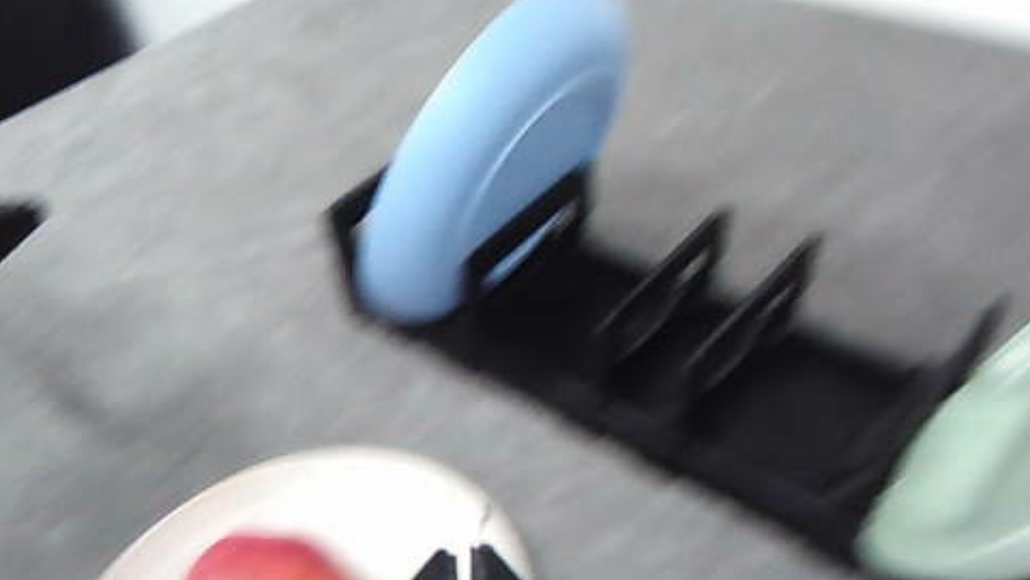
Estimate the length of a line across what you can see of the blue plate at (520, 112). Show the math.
Real size ~ 19.5 cm
Edges: (358, 291), (620, 4)
Size in pixels = sqrt((620 - 358)**2 + (291 - 4)**2) = 389 px
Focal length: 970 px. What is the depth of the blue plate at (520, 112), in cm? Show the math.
Distance = focal length * real size / size in pixels = 970 * 19.5 / 389 = 48.6 cm
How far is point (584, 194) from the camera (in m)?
0.560
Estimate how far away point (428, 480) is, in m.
0.465
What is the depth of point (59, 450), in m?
0.548
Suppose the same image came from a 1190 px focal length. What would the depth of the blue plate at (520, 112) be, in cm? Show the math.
Distance = focal length * real size / size in pixels = 1190 * 19.5 / 389 = 59.7 cm
